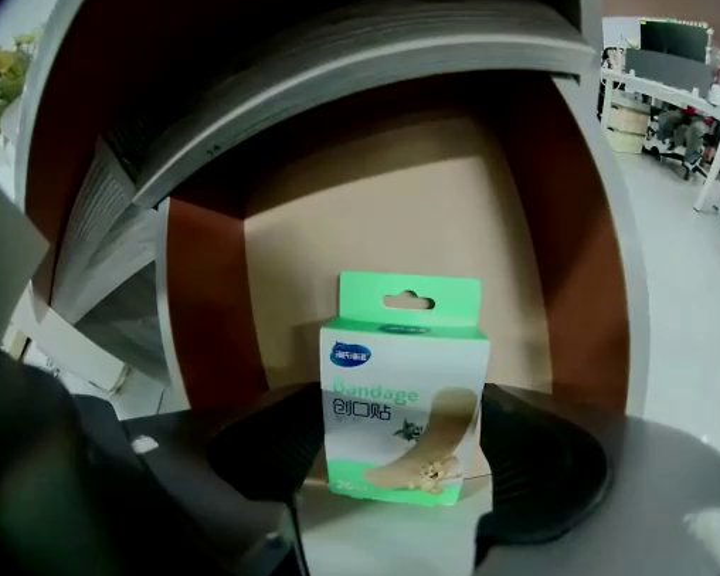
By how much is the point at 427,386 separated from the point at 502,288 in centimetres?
6.5

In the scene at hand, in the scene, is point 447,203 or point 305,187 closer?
point 447,203

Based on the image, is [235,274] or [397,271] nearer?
[397,271]

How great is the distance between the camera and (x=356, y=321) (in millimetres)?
100

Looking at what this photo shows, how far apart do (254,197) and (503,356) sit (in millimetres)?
183

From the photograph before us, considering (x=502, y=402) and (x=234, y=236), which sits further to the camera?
(x=234, y=236)

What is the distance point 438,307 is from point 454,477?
0.079 metres

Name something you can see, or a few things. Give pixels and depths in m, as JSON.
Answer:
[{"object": "open drawer", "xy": [370, 251], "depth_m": 0.115}]

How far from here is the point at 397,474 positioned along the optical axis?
9.6 cm

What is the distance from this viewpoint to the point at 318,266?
124mm

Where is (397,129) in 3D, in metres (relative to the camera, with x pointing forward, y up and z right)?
(0.109, 0.095, 0.019)

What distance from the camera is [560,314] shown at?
77 mm

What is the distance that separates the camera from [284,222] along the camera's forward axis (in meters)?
0.130

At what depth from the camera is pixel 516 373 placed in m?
0.095

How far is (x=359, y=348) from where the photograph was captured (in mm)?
84

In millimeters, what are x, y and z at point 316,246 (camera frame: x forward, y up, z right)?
(124, 24, -25)

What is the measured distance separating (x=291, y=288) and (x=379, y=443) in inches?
3.95

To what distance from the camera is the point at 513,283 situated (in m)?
0.094
